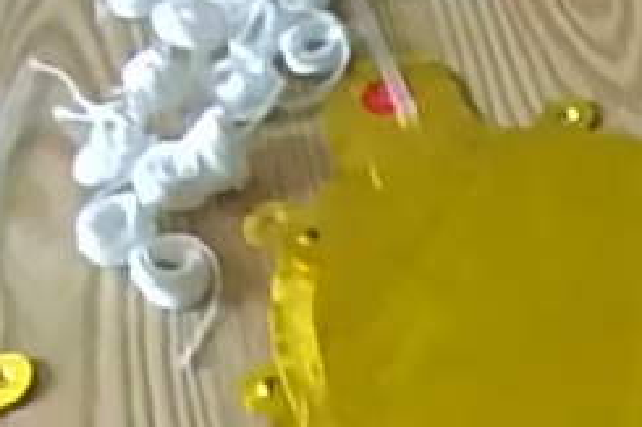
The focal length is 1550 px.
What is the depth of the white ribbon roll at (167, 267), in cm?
41.7
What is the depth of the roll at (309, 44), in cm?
47.1
